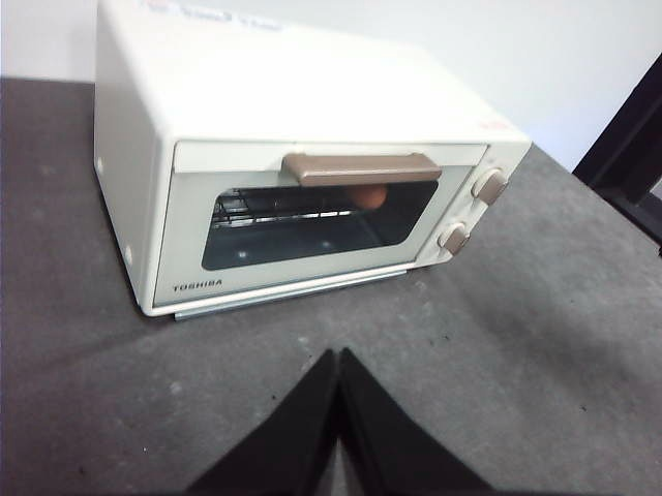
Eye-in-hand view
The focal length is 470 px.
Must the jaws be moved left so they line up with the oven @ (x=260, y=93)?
Yep
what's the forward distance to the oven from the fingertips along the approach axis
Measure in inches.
Around 10.1 in
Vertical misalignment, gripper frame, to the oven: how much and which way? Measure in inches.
Up: 2.2 in
